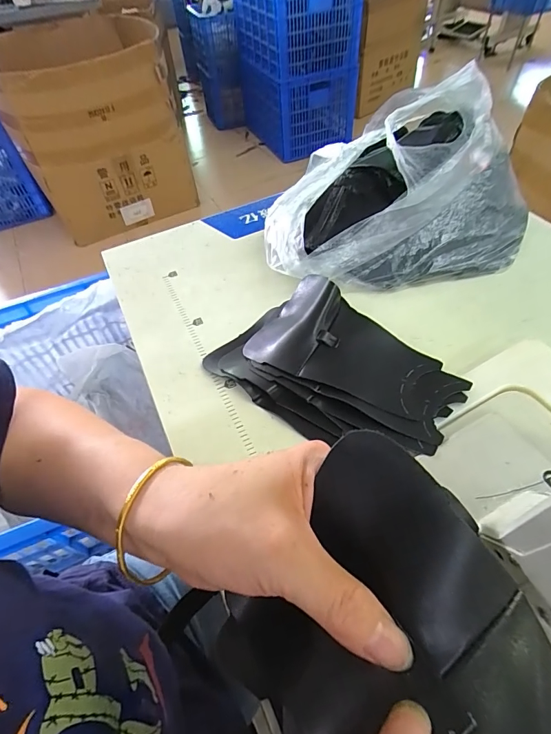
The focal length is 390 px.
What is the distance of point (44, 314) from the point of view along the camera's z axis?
0.720 metres

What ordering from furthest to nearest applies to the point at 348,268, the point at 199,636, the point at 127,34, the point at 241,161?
the point at 241,161 > the point at 127,34 > the point at 348,268 > the point at 199,636

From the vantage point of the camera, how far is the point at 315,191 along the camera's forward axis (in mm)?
461

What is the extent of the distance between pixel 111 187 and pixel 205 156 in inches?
37.22

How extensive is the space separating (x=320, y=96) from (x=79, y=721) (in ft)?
9.138

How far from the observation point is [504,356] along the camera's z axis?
0.359 metres

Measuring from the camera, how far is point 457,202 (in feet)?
1.449

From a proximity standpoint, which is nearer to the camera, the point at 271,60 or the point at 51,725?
the point at 51,725

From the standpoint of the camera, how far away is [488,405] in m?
0.331

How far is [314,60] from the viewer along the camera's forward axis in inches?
84.06

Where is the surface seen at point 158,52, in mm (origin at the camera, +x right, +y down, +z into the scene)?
(-476, -1282, 1601)

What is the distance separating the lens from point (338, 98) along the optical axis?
2.401 m

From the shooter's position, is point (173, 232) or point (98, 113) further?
point (98, 113)

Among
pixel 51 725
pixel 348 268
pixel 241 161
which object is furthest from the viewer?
pixel 241 161

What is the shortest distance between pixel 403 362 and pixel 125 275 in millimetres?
366

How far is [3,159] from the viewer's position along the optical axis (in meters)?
1.829

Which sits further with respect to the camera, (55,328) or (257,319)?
(55,328)

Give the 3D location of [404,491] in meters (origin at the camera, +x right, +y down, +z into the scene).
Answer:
(0.051, 0.049, 0.155)

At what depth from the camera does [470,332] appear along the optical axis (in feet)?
1.342

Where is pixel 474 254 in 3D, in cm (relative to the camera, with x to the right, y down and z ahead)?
(23.1, -13.1, 45.7)

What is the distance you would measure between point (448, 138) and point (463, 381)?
29.8 centimetres

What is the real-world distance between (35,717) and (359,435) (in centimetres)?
15.2

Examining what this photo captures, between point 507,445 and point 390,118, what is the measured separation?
41.0 centimetres
